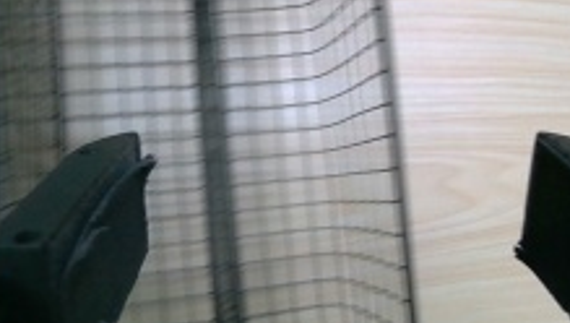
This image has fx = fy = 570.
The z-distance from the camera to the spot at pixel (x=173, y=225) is 12.0 in.
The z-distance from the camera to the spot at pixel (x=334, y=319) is 12.8 in.
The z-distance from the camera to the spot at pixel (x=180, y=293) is 12.0 in.
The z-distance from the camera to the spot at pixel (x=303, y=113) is 13.0 in.
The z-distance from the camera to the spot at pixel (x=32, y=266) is 2.6 in.
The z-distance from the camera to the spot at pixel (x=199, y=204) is 12.2 in.
